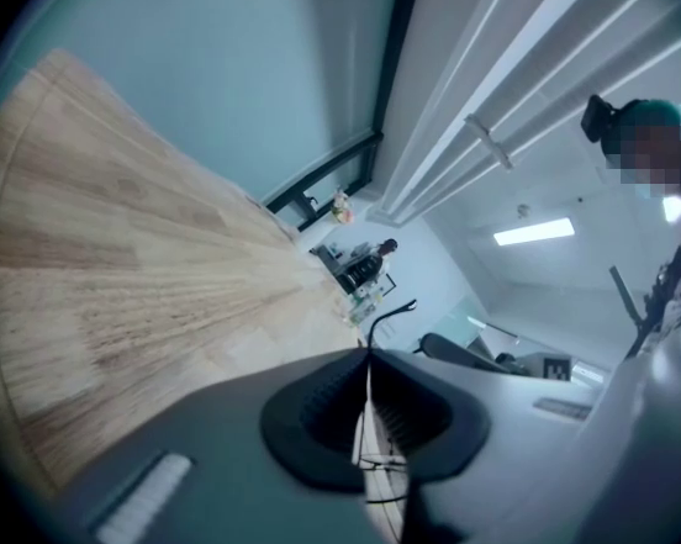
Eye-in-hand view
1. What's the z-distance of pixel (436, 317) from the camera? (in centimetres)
About 331.3cm
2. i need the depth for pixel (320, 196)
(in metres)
About 2.028m
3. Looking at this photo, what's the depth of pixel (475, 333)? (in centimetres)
About 326.3cm
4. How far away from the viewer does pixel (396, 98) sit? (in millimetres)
About 906mm
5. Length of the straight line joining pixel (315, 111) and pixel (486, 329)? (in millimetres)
About 4633mm
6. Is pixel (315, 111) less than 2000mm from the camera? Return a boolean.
True
